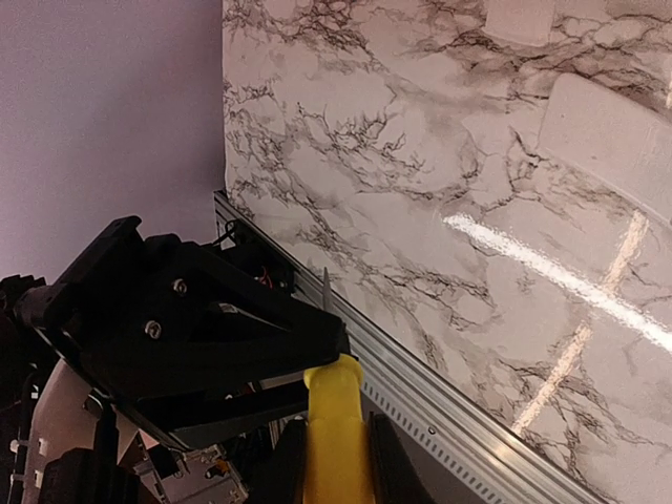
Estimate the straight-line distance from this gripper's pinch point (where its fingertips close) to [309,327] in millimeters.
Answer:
33

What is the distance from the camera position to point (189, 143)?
0.657m

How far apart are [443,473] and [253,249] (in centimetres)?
44.3

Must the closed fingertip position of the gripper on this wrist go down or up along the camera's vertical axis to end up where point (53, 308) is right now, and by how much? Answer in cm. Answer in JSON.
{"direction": "up", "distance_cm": 3.1}

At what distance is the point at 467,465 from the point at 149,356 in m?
0.390

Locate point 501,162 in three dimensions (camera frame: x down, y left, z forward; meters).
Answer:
(-0.063, -0.126, 0.238)

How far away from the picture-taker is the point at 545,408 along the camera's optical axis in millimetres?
253

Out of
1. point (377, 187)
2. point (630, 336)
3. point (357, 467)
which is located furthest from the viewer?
point (377, 187)

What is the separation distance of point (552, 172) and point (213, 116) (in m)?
0.623

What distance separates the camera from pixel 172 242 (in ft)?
0.470

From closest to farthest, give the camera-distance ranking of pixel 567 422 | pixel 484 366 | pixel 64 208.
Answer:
pixel 567 422 < pixel 484 366 < pixel 64 208

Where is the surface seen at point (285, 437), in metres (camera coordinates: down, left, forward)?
(0.045, 0.010, 0.079)

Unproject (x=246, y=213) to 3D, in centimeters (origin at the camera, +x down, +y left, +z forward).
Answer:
(-6.4, 14.5, 63.4)

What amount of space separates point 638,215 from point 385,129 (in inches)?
8.89

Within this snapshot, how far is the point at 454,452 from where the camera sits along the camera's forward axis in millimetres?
359

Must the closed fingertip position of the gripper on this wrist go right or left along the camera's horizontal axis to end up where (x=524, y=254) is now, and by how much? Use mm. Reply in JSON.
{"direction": "right", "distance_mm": 144}

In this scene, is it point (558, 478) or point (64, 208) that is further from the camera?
point (64, 208)

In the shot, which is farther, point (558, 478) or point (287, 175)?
point (287, 175)

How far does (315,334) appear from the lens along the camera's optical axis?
0.360 feet

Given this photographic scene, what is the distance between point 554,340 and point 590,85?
0.606 ft

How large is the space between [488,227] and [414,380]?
210mm

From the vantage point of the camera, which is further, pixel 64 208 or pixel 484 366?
pixel 64 208

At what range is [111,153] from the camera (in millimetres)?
572

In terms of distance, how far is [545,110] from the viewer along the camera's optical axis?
0.650 feet

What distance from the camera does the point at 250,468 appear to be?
8.793 ft

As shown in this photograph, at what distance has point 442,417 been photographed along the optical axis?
362mm

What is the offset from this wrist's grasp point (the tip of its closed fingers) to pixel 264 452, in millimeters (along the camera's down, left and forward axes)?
(1629, 530, 2564)
